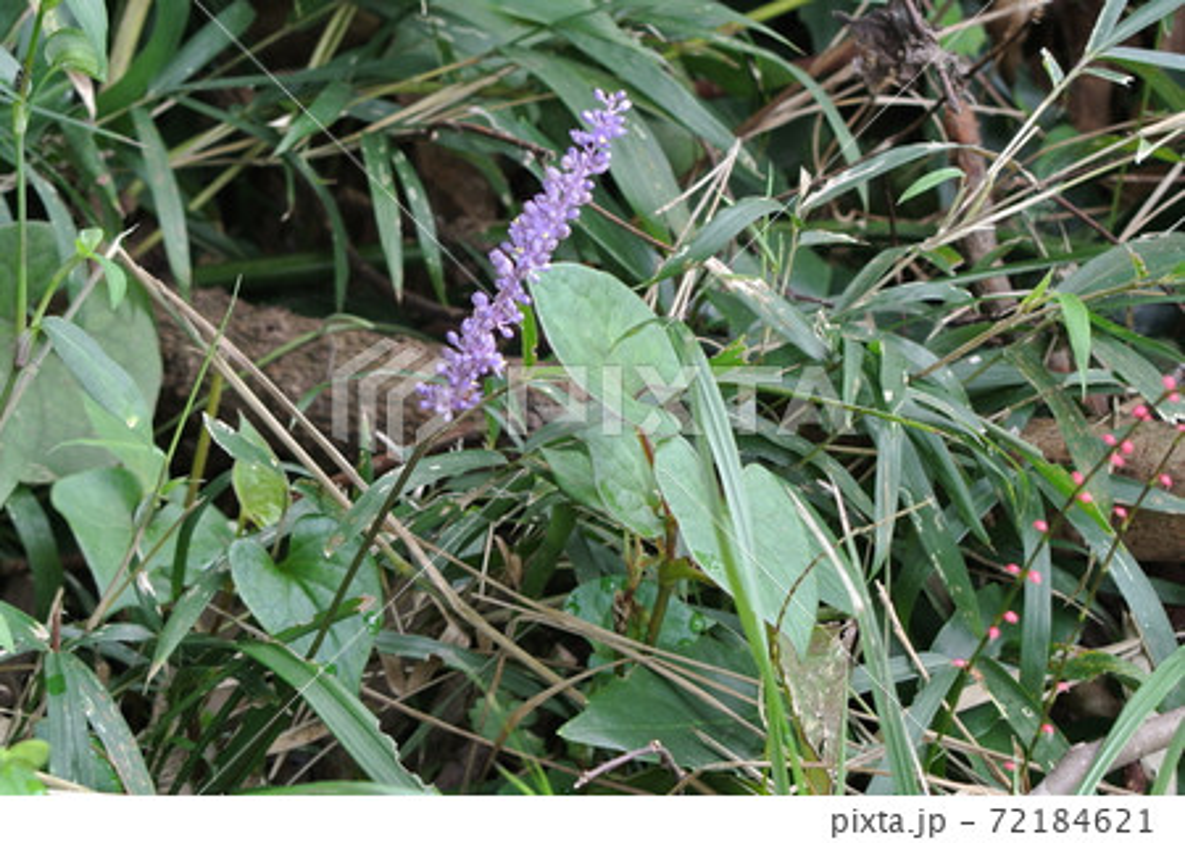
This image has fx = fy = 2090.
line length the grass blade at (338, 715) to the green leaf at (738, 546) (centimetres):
14.9
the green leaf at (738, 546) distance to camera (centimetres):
64.0
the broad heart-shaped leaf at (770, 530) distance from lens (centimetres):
69.5
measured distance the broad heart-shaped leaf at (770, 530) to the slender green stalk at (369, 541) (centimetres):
13.6
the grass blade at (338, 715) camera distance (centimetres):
68.8
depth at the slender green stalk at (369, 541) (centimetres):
71.2
